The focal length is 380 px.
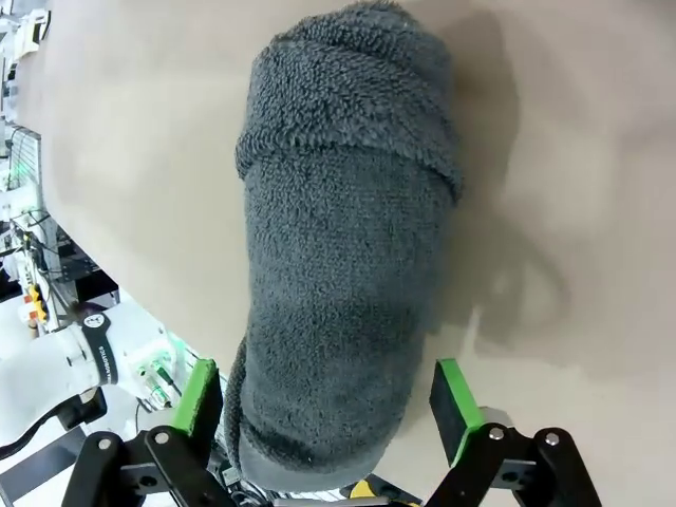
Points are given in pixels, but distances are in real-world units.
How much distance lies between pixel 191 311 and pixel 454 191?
10.11 inches

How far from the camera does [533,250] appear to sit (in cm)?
14.0

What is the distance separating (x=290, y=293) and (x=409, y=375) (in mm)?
53

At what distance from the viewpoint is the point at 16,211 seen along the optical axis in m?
1.17

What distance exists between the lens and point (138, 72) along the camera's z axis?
26.8 centimetres

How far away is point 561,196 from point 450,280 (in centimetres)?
6.1

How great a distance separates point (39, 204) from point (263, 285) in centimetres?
168.2

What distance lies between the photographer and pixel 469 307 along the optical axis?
0.534 ft

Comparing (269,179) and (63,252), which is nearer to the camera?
(269,179)

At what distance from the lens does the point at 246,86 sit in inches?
7.99

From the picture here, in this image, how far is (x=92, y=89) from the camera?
1.091ft

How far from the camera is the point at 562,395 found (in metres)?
0.14

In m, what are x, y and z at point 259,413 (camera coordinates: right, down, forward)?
(-0.031, 0.059, 0.137)

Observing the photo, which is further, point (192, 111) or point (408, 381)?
point (192, 111)

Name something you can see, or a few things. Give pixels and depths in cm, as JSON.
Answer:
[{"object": "dark grey rolled towel", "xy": [342, 254], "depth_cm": 10.9}]

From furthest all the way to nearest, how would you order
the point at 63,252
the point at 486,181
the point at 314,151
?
1. the point at 63,252
2. the point at 486,181
3. the point at 314,151

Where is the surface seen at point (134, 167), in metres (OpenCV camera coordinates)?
(-0.184, -0.084, 0.303)

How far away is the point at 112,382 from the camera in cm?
52.9
